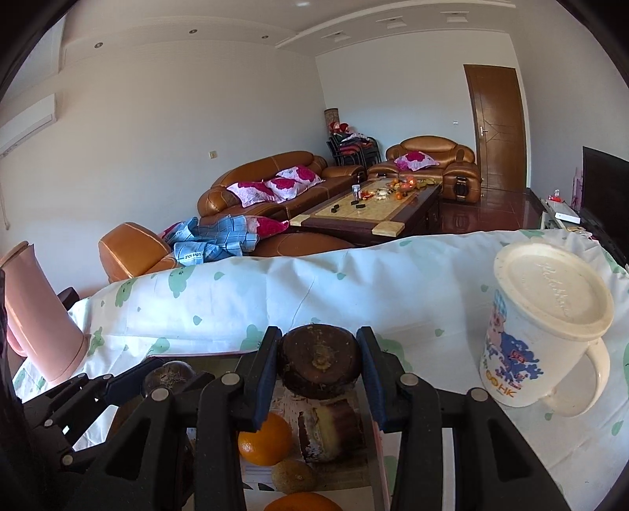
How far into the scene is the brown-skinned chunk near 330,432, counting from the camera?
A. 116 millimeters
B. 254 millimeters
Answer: A. 116 millimeters
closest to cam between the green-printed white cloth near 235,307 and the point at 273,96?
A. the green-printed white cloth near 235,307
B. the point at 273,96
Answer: A. the green-printed white cloth near 235,307
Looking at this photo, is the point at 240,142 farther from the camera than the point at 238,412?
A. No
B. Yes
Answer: B. Yes
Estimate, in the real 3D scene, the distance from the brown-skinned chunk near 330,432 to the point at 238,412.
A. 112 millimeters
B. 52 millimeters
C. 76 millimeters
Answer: C. 76 millimeters
